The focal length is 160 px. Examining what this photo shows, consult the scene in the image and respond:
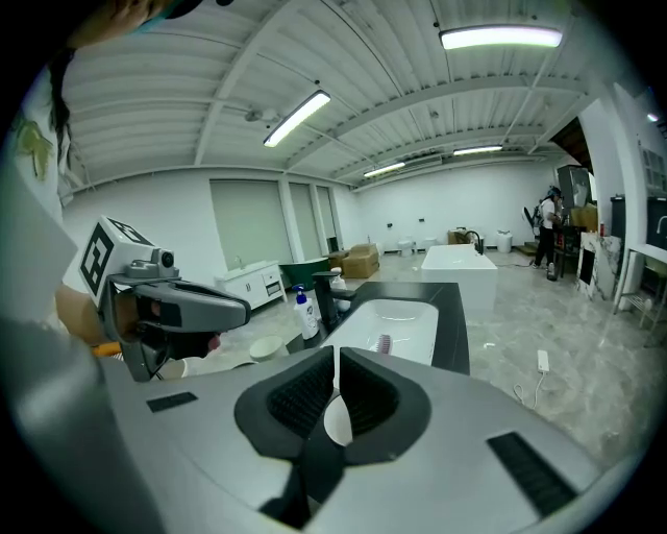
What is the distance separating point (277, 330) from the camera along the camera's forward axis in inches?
81.43

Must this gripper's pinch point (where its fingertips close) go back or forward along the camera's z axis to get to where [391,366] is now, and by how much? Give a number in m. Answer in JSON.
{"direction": "back", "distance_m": 0.033}

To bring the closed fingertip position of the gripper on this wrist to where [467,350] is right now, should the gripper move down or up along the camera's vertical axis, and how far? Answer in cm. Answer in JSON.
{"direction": "down", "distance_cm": 13.5}

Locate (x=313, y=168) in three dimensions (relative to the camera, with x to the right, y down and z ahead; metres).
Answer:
(-0.677, -2.800, 3.827)

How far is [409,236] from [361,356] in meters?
5.642

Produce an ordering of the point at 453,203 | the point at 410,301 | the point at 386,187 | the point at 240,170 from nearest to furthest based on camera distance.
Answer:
1. the point at 410,301
2. the point at 240,170
3. the point at 453,203
4. the point at 386,187

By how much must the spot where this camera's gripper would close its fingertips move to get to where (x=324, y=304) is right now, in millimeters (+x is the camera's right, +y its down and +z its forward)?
(-39, 62, 433)

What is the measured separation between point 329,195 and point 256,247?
2.928 m

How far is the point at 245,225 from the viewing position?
293.7 cm

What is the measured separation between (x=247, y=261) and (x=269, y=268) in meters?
0.691

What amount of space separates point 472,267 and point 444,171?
4.300 metres

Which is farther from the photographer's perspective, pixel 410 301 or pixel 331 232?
pixel 331 232

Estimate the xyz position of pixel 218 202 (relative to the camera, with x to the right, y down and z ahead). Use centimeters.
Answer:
(-230.8, -131.7, 247.1)

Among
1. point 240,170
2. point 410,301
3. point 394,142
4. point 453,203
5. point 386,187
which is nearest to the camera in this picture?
point 410,301

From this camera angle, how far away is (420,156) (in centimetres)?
356.7

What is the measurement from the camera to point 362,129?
7.818 feet

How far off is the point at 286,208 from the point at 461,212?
493.7 cm

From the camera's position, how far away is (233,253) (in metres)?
2.755

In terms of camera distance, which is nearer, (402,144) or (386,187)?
(402,144)

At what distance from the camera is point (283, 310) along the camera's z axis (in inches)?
104.47

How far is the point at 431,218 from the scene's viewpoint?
444.2cm

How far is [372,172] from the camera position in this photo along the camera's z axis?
402.6 cm

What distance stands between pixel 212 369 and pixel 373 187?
6193 millimetres

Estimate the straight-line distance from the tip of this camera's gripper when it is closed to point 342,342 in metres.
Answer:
0.447

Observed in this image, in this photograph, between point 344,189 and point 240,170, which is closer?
point 240,170

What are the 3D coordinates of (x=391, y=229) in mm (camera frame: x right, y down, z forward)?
(1882, -1450, 5305)

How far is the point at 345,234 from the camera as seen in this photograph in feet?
16.866
